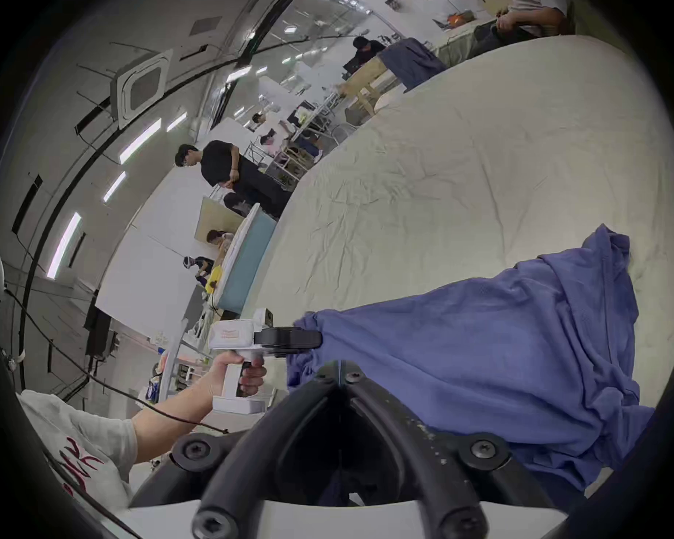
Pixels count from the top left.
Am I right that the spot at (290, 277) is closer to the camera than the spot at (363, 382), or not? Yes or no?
no
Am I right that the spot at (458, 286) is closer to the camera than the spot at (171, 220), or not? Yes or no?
yes
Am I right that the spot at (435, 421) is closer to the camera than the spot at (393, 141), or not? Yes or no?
yes
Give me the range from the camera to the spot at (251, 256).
99.6 centimetres
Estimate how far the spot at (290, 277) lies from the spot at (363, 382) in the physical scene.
56.6 centimetres
